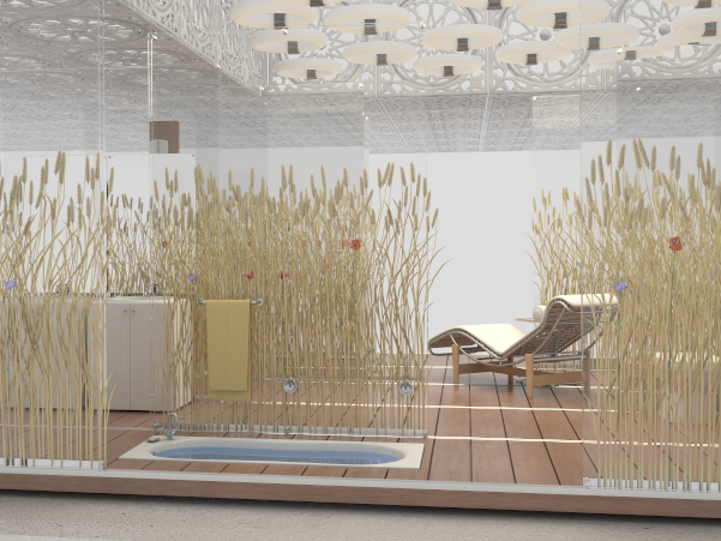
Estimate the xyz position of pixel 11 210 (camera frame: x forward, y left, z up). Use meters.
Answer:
(5.67, 1.91, 0.33)

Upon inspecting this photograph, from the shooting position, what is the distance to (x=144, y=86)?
8.13 meters

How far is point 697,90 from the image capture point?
5.31 meters

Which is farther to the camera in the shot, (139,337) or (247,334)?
(139,337)

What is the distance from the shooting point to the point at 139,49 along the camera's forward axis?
27.7 feet

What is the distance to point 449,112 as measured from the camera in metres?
13.0

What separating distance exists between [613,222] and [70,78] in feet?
9.61

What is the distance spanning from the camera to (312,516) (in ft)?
17.9

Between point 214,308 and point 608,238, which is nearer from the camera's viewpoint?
point 608,238

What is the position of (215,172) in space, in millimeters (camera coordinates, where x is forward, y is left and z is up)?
(6820, 939, 637)

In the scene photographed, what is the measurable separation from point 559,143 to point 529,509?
550cm

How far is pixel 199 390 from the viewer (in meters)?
6.87

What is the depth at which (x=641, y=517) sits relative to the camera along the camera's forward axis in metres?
5.55

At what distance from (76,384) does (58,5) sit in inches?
81.0

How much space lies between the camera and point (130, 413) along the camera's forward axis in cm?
759

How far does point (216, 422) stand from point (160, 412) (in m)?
0.38

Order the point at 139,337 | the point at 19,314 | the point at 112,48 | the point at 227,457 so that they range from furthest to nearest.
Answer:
the point at 112,48, the point at 139,337, the point at 227,457, the point at 19,314

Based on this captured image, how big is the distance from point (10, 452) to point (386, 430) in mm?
2327

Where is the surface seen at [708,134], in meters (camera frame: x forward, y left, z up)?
(5.31, -1.67, 0.66)

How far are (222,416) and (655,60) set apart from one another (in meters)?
3.42

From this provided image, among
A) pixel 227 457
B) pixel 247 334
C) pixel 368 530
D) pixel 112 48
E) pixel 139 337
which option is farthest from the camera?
pixel 112 48

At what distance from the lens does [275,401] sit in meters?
6.83

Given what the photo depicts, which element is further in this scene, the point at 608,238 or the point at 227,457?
the point at 227,457
